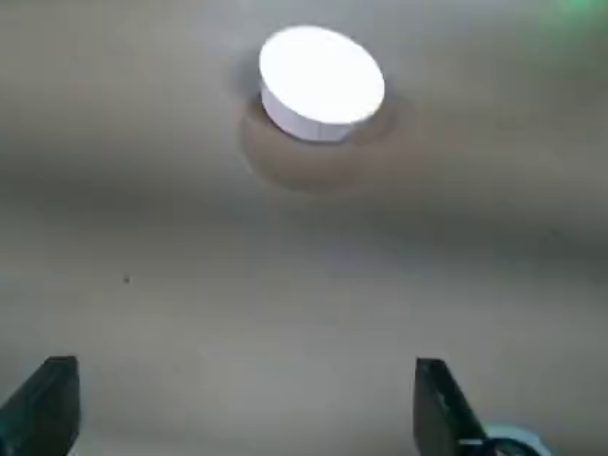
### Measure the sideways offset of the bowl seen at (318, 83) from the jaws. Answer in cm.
right 3.5 cm

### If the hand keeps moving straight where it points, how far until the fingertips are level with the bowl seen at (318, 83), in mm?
379 mm

